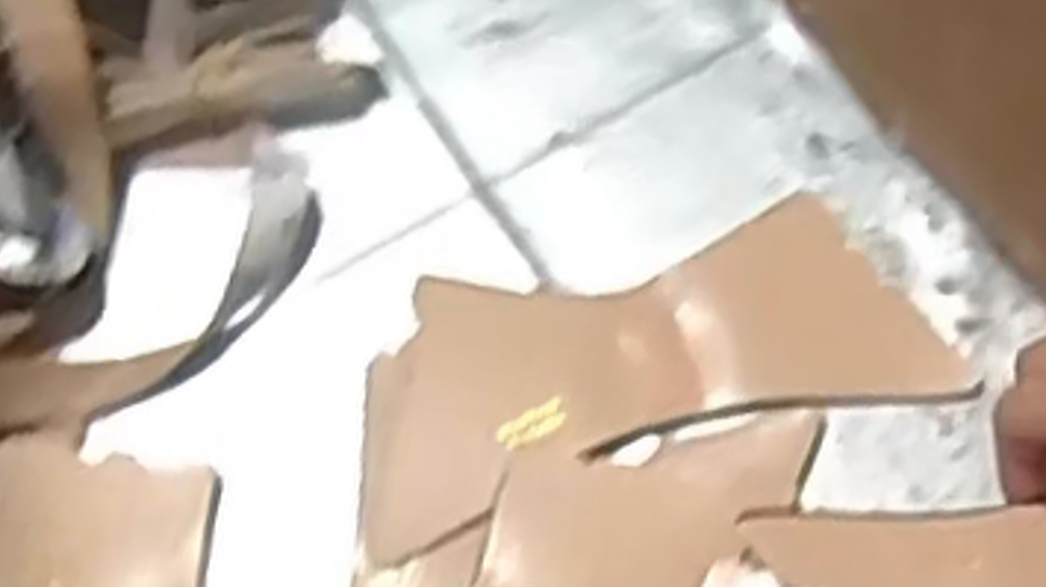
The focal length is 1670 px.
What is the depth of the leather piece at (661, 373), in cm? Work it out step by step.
Edge pixels: (360, 538), (965, 361)
Physical size ≈ 23.6 cm
Apparent size = √((965 − 360)² + (538 − 361)²) = 630 px
Depth = focal length × physical size ÷ apparent size = 1670 × 23.6 ÷ 630 = 62.6 cm
